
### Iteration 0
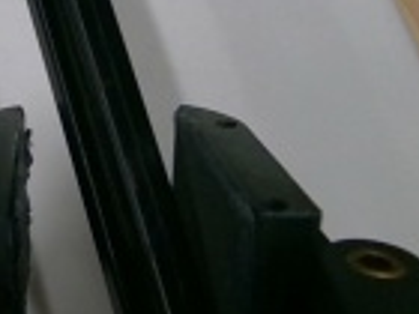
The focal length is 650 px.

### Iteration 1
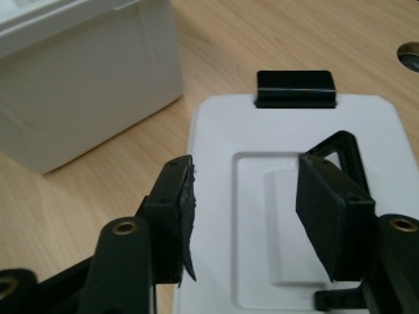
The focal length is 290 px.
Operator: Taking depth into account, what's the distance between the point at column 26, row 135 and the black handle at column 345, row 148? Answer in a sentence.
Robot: I get 22.5 centimetres.
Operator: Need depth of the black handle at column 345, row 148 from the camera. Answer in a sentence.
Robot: That's 19.2 centimetres.
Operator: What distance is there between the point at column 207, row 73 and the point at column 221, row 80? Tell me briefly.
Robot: Straight line: 1.8 centimetres.
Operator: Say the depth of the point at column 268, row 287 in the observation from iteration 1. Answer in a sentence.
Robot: I'd estimate 17.1 centimetres.
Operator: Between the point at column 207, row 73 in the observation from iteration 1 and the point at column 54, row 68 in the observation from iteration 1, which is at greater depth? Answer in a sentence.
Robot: The point at column 207, row 73 in the observation from iteration 1 lies farther out.
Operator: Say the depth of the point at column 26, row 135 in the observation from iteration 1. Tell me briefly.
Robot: 20.8 centimetres.
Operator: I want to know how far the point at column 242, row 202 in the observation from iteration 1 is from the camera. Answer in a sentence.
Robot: It's about 19.9 centimetres away.
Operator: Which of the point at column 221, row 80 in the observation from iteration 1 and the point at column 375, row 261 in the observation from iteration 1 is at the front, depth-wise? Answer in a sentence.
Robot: The closer one is the point at column 375, row 261 in the observation from iteration 1.
